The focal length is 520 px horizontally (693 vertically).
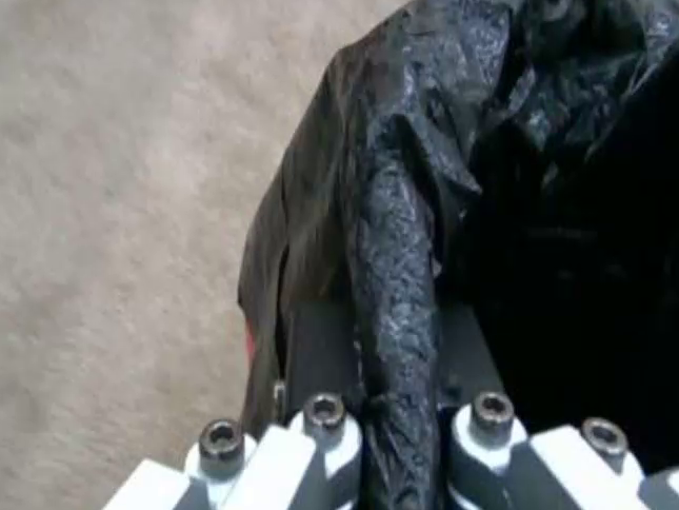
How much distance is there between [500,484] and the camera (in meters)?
0.087

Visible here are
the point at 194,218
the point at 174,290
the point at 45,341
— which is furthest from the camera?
the point at 194,218

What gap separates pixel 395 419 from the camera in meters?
0.095

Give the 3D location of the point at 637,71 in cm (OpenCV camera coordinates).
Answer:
(9.5, -4.4, 16.8)

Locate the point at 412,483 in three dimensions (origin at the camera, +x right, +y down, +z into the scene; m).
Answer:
(0.013, 0.030, 0.090)

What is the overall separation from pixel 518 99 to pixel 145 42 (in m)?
0.617

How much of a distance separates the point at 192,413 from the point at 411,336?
334 millimetres

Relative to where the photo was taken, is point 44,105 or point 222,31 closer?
point 44,105

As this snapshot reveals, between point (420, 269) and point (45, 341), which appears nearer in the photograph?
point (420, 269)

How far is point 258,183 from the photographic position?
0.590 m

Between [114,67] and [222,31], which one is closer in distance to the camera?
[114,67]

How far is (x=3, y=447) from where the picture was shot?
33.6cm

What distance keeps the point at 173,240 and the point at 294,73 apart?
0.336m

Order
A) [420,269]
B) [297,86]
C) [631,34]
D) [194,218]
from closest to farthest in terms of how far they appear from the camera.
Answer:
[420,269]
[631,34]
[194,218]
[297,86]

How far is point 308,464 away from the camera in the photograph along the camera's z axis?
0.082 meters

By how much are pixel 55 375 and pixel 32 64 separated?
0.321 m

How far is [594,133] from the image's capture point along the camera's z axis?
17.1 centimetres

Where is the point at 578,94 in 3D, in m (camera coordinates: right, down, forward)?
(0.076, -0.038, 0.167)

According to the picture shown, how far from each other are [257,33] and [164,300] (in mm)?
440

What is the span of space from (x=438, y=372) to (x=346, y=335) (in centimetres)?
2.1

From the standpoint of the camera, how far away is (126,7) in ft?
2.298

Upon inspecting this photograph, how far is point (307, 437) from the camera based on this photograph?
0.093m

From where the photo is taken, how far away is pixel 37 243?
0.437 meters
